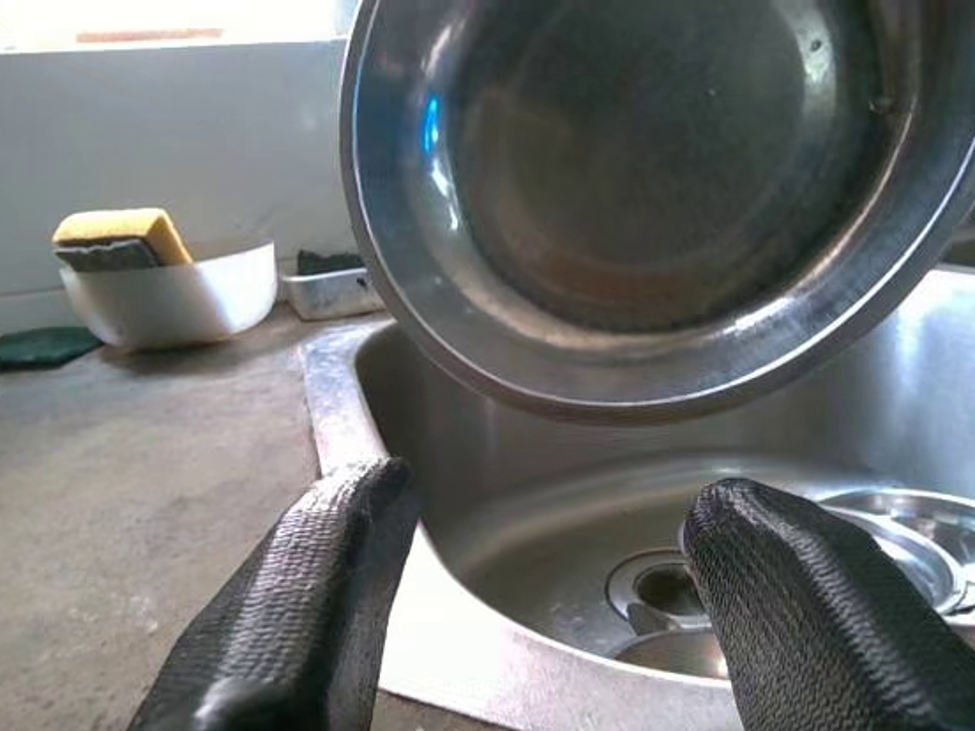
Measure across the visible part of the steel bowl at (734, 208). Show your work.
Actual size ≈ 17.6 cm
Opposite edges: (350, 208), (970, 208)
Apparent size = 970 − 350 = 620 px
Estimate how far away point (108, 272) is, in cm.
43.2
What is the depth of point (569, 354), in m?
0.227
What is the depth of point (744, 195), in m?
0.218
